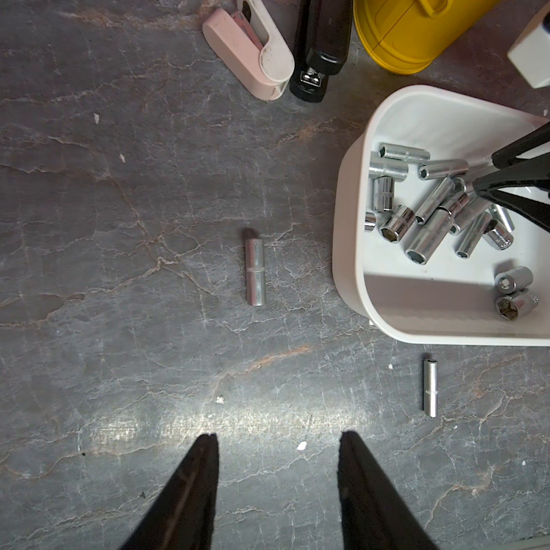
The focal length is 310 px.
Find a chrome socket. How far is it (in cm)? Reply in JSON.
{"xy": [517, 304], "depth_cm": 29.1}
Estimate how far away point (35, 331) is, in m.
0.208
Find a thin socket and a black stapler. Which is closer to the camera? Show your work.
Thin socket: at (254, 247), depth ≈ 23.5 cm
Black stapler: at (321, 35), depth ≈ 21.2 cm
Comparison: 21.2 < 23.5
Closer to the camera: black stapler
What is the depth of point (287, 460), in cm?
25.5
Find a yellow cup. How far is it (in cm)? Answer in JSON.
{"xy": [407, 31], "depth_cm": 23.4}
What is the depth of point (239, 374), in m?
0.244
